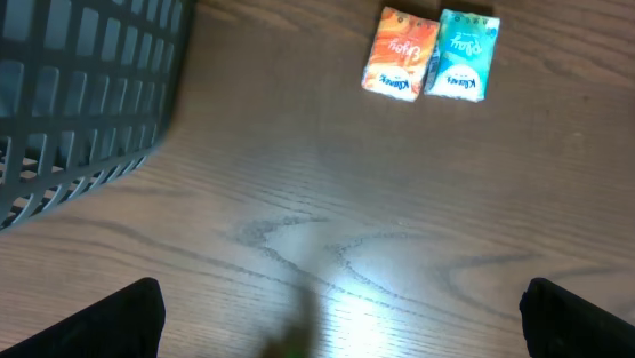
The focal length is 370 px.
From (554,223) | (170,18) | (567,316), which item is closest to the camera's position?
(567,316)

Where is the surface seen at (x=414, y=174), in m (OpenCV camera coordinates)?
(0.099, -0.005, 0.376)

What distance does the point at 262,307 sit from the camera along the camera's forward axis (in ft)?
1.368

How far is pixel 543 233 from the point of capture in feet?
1.219

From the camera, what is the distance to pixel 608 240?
366mm

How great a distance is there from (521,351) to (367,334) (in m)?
0.169

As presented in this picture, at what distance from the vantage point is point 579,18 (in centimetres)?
33.5

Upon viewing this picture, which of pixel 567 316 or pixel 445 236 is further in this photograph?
pixel 445 236

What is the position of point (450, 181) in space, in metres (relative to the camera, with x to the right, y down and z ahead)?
(0.137, 0.002, 0.373)

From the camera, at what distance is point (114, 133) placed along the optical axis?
0.280m

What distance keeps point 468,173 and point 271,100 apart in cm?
21.5

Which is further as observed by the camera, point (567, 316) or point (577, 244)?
point (577, 244)

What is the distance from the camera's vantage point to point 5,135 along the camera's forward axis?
0.178 metres

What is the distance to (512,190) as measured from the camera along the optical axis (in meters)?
0.368

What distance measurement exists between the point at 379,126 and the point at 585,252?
0.252 m

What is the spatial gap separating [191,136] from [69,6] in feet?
0.678

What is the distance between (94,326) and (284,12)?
347 mm

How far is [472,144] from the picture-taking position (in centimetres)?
36.5

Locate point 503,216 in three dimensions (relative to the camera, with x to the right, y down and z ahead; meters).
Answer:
(0.192, 0.039, 0.373)

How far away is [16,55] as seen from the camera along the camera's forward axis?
0.555 ft

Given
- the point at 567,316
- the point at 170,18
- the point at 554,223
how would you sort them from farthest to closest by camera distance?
the point at 554,223 > the point at 170,18 > the point at 567,316

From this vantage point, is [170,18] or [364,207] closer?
[170,18]

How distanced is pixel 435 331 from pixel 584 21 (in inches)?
13.69
